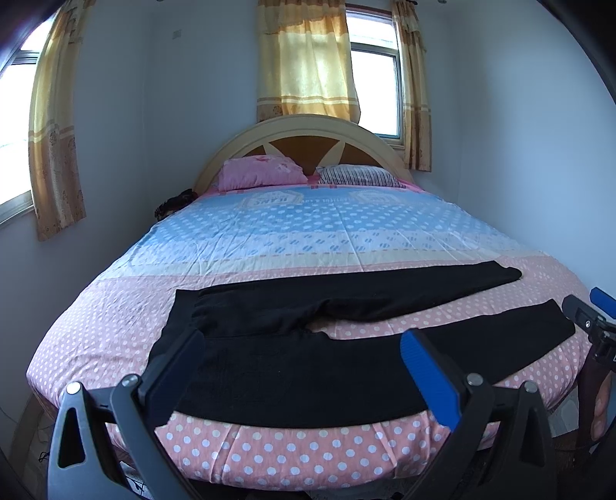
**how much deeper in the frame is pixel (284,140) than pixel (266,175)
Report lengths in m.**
0.28

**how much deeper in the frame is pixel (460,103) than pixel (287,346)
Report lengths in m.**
1.22

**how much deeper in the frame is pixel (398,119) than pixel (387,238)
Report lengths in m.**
1.06

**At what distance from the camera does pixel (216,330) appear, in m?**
0.36

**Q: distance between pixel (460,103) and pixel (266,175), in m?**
2.11

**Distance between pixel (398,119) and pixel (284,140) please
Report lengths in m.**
1.09

